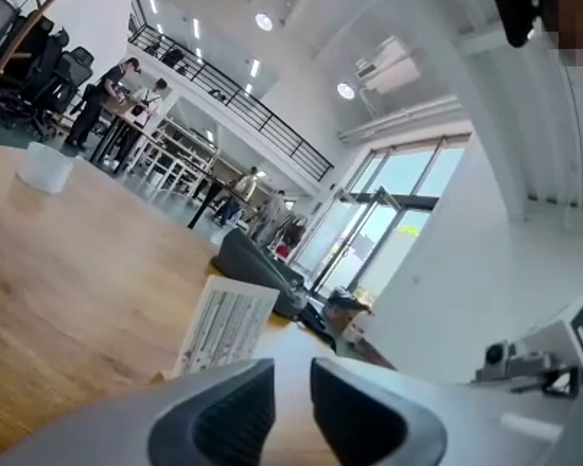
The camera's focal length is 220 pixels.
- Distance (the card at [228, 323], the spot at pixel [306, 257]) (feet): 16.9
